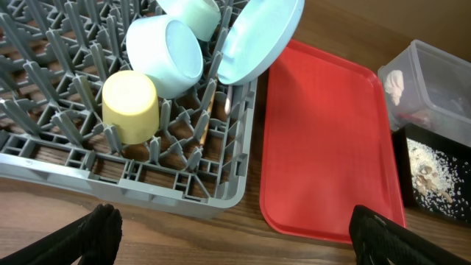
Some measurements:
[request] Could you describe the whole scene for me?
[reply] A gray dish rack with rows of prongs sits on a wooden surface, holding a yellow cup and several pale mint or white pieces of tableware. Next to it is a red tray with nothing on it, and at the right are a clear plastic container and a black container with pale contents. Dark gripper fingers poke in at the bottom corners.
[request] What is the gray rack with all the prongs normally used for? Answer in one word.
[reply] Dishwashing
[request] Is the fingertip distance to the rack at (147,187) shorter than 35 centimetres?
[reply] Yes.
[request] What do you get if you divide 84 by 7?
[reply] Dividing 84 by 7 gives 12.
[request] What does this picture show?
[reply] It shows a gray dish rack with cups and other tableware beside a red tray on a wooden surface, seen from above.
